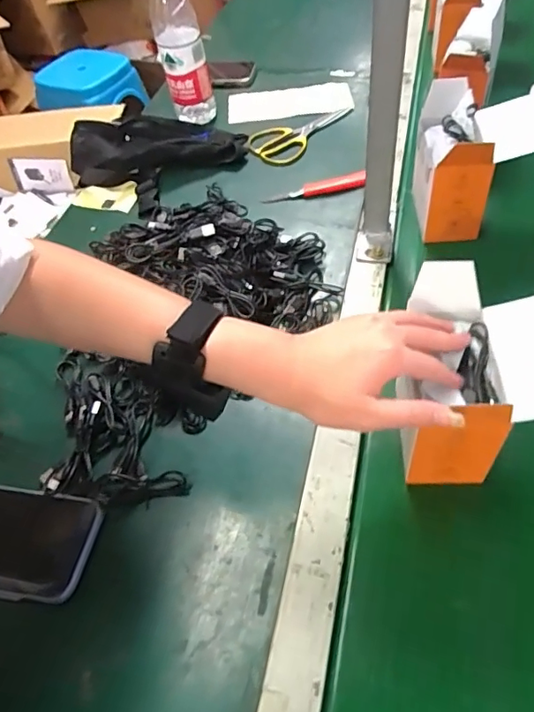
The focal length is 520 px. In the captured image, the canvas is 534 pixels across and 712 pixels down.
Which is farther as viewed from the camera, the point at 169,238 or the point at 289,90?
the point at 289,90

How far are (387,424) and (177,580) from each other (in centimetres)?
20.6

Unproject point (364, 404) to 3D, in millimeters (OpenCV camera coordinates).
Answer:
(63, 29, 333)

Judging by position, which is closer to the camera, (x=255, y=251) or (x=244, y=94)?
(x=255, y=251)

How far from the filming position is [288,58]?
1.161m

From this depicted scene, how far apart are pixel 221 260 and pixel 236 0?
109.9 cm

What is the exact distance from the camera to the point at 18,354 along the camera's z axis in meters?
0.567

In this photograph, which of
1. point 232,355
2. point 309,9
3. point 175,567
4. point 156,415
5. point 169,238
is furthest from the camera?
point 309,9

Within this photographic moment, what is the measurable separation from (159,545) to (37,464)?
17.4cm

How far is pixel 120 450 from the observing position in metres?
0.481

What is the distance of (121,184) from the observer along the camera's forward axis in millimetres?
689

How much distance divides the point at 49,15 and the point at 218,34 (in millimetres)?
913

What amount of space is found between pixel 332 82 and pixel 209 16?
2.259 feet

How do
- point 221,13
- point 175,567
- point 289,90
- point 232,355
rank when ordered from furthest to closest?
point 221,13, point 289,90, point 175,567, point 232,355

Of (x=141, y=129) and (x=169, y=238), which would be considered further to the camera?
(x=141, y=129)

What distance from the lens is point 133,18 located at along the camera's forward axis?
1.660 meters

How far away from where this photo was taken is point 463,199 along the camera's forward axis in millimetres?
533

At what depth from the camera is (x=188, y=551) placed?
0.427 m

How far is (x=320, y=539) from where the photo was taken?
418 millimetres

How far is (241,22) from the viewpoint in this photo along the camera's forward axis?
4.039 ft

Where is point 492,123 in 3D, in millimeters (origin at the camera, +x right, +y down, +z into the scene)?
(249, -255, 527)

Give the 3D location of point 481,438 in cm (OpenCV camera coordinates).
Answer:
(15.1, 5.6, 36.5)

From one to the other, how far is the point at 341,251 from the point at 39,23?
6.134 feet
